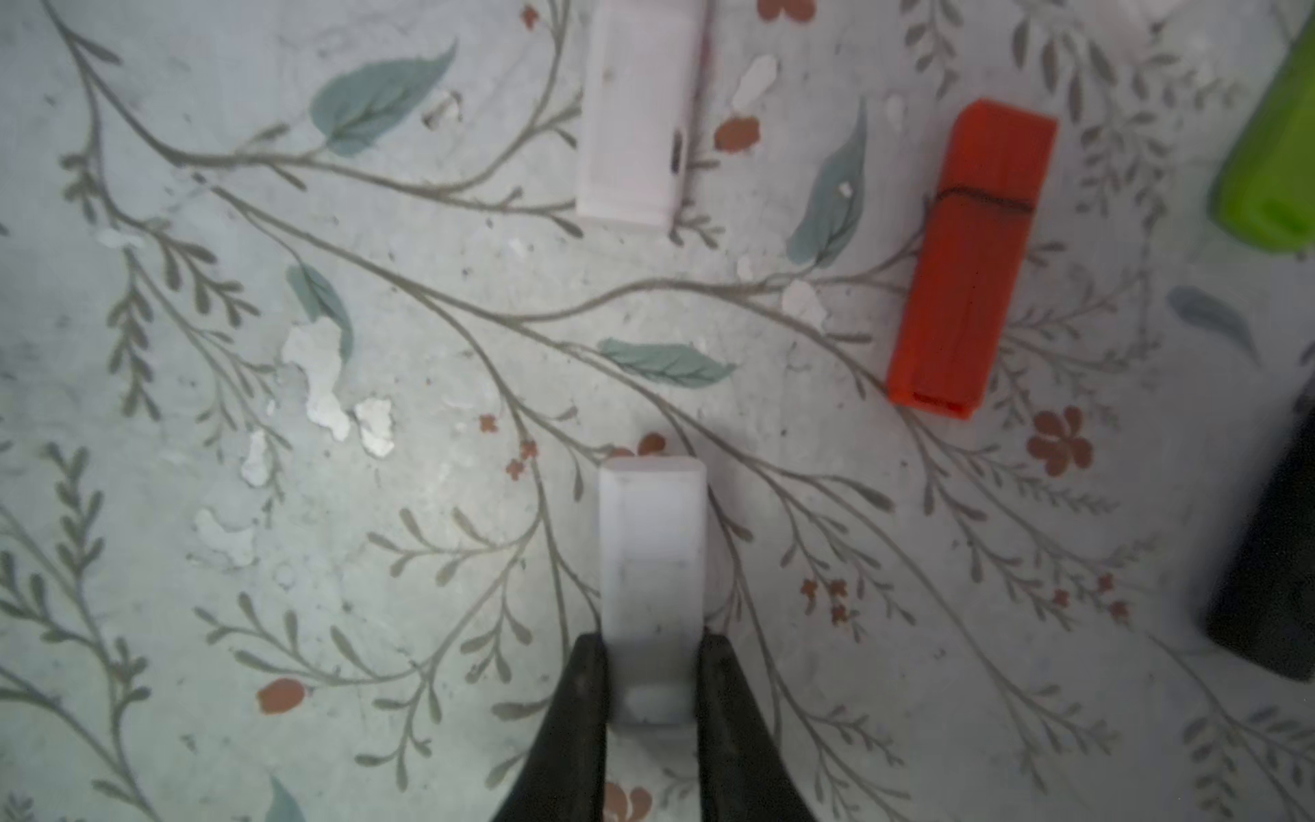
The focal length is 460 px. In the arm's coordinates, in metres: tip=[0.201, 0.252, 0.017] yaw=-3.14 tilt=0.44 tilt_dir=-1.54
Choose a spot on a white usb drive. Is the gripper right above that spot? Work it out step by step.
White usb drive: at (649, 554)
Going straight down, the gripper lands at: (654, 665)
Offset right in the image ≈ -0.001 m
Offset up in the image ≈ 0.024 m
Image right, in the arm's axes = (cos(yaw), sin(yaw)) = (cos(-3.14), sin(-3.14)) = (-1.000, -0.002)
Image up, in the arm's axes = (-sin(yaw), cos(yaw)) = (0.002, -1.000)
Move = offset right × image right + offset up × image up = -0.001 × (-1.000, -0.002) + 0.024 × (0.002, -1.000) = (0.001, -0.024) m
Goal = tip + move = (0.201, 0.252) + (0.001, -0.024) = (0.202, 0.228) m
Length of the move = √(0.001² + (-0.024)²) = 0.024 m
Lined up (within 0.02 m)? 0.024 ≥ 0.02, so no
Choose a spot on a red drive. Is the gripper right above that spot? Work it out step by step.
Red drive: at (972, 264)
Going straight down, the gripper lands at: (654, 665)
Offset right in the image ≈ 0.059 m
Offset up in the image ≈ 0.076 m
Image right, in the arm's axes = (cos(yaw), sin(yaw)) = (cos(-3.14), sin(-3.14)) = (-1.000, -0.002)
Image up, in the arm's axes = (-sin(yaw), cos(yaw)) = (0.002, -1.000)
Move = offset right × image right + offset up × image up = 0.059 × (-1.000, -0.002) + 0.076 × (0.002, -1.000) = (-0.059, -0.076) m
Goal = tip + move = (0.201, 0.252) + (-0.059, -0.076) = (0.142, 0.176) m
Length of the move = √((-0.059)² + (-0.076)²) = 0.096 m
Lined up (within 0.02 m)? 0.096 ≥ 0.02, so no
